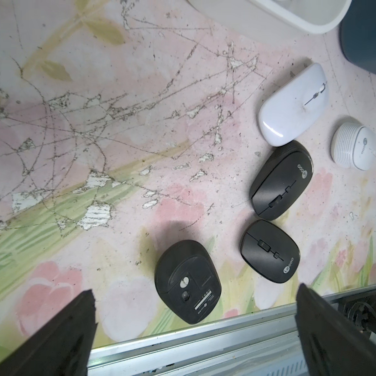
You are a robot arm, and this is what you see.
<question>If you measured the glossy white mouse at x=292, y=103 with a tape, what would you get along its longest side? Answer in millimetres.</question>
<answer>It measures roughly 102 millimetres.</answer>
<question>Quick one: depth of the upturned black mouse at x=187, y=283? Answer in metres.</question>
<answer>It's 0.202 metres away.</answer>
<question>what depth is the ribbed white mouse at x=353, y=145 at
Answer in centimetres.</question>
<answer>28.4 centimetres or so.</answer>
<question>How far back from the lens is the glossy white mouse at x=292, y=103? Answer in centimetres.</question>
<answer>The glossy white mouse at x=292, y=103 sits about 23.3 centimetres away.</answer>
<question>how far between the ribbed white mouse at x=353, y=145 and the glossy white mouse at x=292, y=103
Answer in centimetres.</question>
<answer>Straight line: 12.3 centimetres.</answer>
